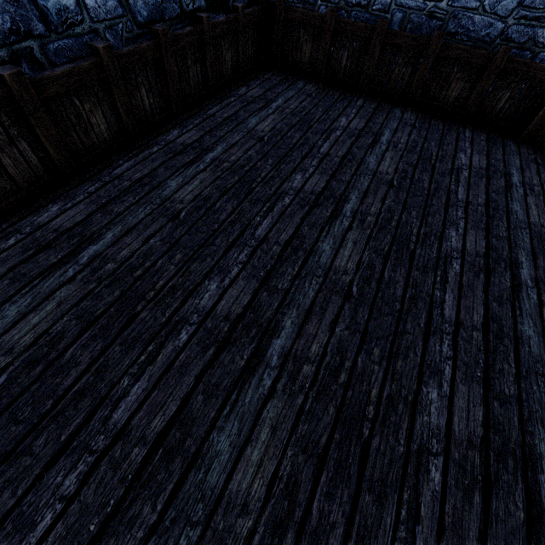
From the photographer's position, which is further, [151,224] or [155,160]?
[155,160]

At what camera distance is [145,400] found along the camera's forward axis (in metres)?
1.92

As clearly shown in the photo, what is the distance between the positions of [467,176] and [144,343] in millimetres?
4700

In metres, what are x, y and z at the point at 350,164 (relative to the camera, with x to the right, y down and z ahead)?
(1.12, -1.55, 3.91)

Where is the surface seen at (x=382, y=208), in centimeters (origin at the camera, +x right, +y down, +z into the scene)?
(137, -80, 339)

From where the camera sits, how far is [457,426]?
1.97 m

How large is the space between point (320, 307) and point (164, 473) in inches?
64.3

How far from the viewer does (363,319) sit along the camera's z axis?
95.7 inches

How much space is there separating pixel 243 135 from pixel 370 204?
2204 mm

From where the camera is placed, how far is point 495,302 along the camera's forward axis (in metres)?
2.66

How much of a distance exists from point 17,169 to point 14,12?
137cm

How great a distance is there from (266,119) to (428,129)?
2.88m

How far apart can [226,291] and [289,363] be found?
0.86 meters

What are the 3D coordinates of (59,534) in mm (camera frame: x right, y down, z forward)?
(-1160, 1425, 1482)

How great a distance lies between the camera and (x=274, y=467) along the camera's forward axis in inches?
68.5

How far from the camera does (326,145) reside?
418cm

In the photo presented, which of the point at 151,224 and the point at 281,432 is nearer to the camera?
the point at 281,432

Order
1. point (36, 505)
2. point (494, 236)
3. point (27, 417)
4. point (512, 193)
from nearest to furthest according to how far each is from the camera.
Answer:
1. point (36, 505)
2. point (27, 417)
3. point (494, 236)
4. point (512, 193)

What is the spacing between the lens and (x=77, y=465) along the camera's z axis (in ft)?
5.46

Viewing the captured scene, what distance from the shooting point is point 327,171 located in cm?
376

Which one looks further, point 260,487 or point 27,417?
point 27,417

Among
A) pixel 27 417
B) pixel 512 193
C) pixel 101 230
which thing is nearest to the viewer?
pixel 27 417

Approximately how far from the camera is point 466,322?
2504 millimetres
